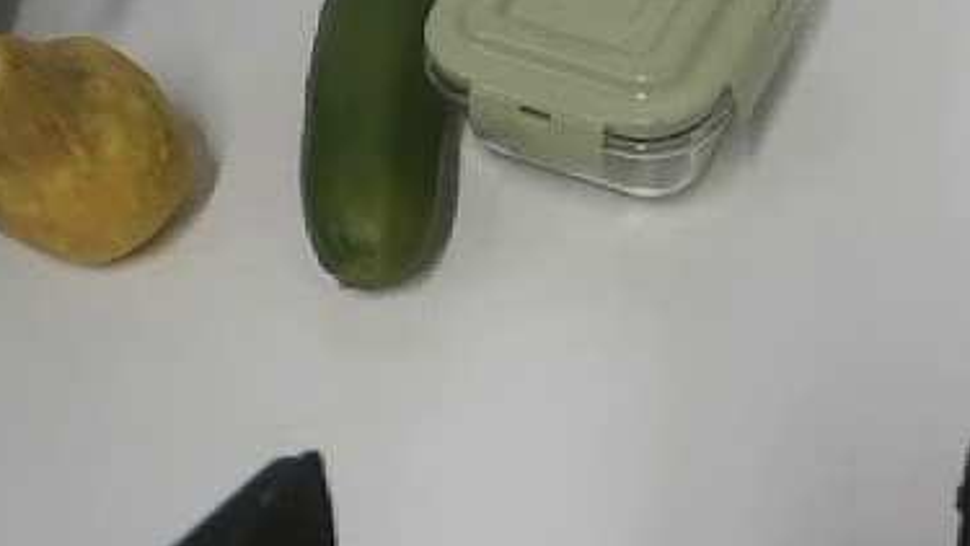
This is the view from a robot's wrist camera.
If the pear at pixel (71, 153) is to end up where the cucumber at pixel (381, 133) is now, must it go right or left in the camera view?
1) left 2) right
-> 2
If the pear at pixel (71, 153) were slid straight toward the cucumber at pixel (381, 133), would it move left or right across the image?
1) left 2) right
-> 2
